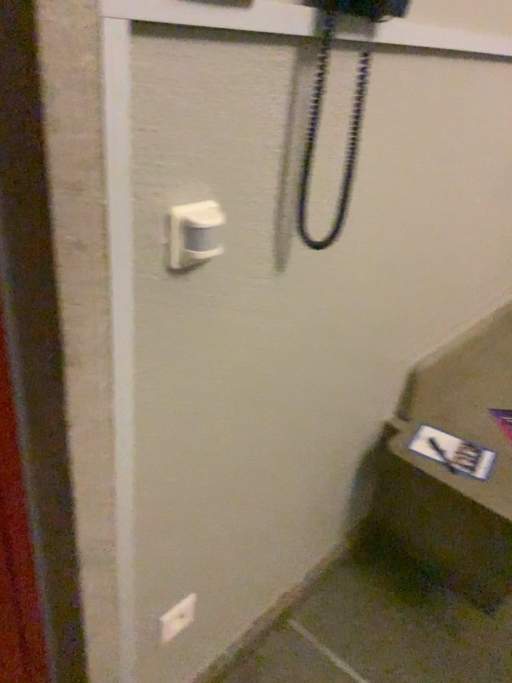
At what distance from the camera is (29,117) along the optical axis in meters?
0.54

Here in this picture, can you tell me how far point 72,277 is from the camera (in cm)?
62

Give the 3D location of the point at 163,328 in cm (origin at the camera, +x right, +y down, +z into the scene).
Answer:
(-13, -1, 80)

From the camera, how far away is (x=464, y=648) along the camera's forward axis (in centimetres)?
151

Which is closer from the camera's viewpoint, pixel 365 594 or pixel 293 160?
pixel 293 160

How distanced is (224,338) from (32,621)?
1.77 ft

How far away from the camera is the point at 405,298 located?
4.58 ft

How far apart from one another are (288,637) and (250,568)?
305 millimetres

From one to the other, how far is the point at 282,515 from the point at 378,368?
17.0 inches

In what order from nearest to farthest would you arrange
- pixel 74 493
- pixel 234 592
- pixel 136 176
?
pixel 136 176 → pixel 74 493 → pixel 234 592

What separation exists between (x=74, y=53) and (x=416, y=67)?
2.34ft

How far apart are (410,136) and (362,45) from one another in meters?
0.28

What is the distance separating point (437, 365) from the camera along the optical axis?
173cm

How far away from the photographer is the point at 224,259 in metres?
0.84

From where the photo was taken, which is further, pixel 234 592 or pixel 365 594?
pixel 365 594

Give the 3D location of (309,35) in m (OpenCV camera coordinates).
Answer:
(0.07, -0.40, 0.76)

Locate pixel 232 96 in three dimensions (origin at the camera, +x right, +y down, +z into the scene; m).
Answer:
(-0.03, -0.31, 0.73)

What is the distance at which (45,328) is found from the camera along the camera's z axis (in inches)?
25.5

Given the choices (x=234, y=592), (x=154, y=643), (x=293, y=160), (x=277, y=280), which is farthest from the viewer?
(x=234, y=592)

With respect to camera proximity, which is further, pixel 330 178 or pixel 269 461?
pixel 269 461

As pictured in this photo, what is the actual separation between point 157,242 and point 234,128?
0.19 meters

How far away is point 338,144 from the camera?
3.08ft

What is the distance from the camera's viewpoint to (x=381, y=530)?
179 cm
